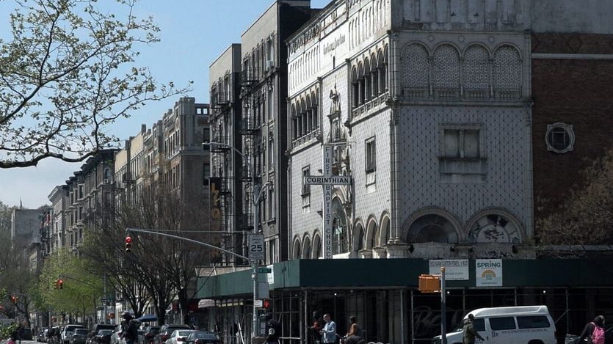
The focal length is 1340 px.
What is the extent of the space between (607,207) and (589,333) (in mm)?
22342

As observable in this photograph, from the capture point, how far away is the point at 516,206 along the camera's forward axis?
2228 inches

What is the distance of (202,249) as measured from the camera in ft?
261

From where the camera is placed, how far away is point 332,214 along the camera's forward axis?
2465 inches

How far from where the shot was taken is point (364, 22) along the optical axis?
196ft

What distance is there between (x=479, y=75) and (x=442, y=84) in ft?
5.40

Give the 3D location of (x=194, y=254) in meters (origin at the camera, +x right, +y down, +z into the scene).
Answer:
(-6.59, 4.86, 78.93)

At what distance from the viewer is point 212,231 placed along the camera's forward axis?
71421 millimetres

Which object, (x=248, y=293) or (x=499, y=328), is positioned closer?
(x=499, y=328)

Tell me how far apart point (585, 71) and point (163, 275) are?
31.1 m

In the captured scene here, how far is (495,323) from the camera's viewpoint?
166 ft

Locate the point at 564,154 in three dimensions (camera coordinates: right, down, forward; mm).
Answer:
(10922, -745, 57142)

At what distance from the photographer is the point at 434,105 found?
56514 mm

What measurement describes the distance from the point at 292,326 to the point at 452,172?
43.4 ft

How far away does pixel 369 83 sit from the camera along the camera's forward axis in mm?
59113

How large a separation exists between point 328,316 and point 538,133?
17360 millimetres

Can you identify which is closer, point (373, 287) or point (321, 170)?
point (373, 287)

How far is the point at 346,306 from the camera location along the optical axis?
198ft

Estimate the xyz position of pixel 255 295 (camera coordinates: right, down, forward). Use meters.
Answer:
(-2.13, 5.21, 56.16)

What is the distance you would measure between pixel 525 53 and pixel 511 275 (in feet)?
31.4
